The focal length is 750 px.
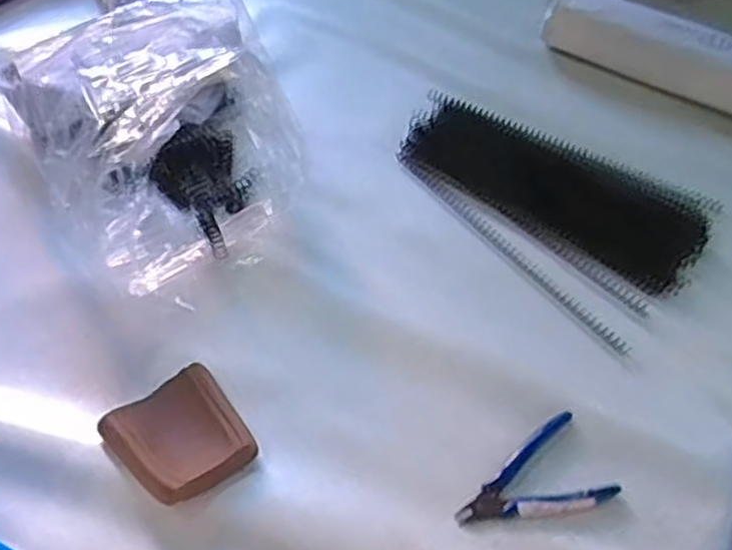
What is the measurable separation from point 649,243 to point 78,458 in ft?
1.69

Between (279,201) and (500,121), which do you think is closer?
(279,201)

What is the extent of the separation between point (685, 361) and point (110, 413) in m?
0.47

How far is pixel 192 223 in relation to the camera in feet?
2.20

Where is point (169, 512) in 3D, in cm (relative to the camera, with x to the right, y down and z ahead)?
(-13.9, 16.9, 53.0)

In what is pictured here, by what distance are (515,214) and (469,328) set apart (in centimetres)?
13.3

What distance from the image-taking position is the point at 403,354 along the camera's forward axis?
633 mm

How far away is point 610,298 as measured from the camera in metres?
0.66

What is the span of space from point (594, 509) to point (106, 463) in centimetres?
36.2

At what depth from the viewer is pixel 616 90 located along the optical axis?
2.685 feet

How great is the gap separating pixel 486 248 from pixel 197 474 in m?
0.33

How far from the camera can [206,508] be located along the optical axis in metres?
0.54

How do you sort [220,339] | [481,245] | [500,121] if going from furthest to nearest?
[500,121] > [481,245] > [220,339]

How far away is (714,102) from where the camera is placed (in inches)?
31.07

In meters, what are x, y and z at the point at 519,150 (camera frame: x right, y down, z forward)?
(0.149, -0.121, 0.727)

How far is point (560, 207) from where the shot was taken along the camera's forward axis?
0.71m

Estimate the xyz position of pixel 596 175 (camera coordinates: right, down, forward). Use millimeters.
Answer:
(220, -95, 714)

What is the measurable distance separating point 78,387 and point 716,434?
19.95 inches

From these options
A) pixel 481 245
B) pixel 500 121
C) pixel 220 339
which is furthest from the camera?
pixel 500 121

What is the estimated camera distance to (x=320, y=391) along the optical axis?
0.60 metres

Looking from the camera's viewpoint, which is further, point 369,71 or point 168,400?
point 369,71

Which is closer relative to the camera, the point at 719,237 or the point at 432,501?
the point at 432,501

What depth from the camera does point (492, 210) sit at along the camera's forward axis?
2.330ft
